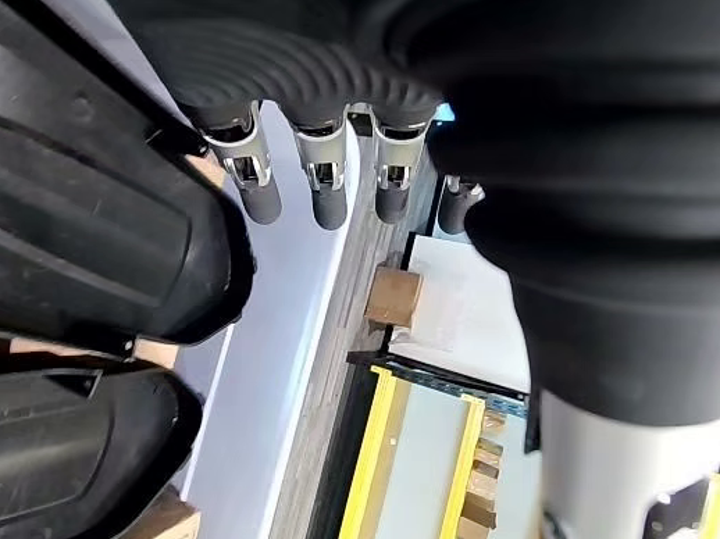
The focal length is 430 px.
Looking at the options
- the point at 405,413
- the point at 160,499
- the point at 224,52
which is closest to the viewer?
the point at 224,52

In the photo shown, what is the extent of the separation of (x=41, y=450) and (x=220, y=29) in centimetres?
33.6

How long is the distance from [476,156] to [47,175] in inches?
12.88

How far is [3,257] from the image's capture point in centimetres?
27.4

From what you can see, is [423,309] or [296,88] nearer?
[296,88]

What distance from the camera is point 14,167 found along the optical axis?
277 millimetres

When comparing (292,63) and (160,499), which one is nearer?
(292,63)

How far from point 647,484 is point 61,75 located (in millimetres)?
372

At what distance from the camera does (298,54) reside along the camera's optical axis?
82mm

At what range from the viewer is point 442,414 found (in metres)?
1.338

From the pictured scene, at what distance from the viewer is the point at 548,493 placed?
6.9 centimetres

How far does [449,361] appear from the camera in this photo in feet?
4.637

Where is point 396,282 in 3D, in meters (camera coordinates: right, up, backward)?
(0.118, -0.044, -1.399)

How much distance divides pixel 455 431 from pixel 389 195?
1.291 m

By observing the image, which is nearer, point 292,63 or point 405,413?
point 292,63

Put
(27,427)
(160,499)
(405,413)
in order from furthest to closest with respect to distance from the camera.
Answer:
(405,413)
(160,499)
(27,427)

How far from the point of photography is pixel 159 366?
0.375 m

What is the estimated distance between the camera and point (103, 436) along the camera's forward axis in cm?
33.7

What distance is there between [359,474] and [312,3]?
1.358m

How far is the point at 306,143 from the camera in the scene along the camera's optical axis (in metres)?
0.148

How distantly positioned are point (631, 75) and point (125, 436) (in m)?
0.416

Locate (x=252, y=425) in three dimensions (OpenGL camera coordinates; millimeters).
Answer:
(-104, -151, -408)

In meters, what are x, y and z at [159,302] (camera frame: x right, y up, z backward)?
(-0.181, -0.030, -0.389)
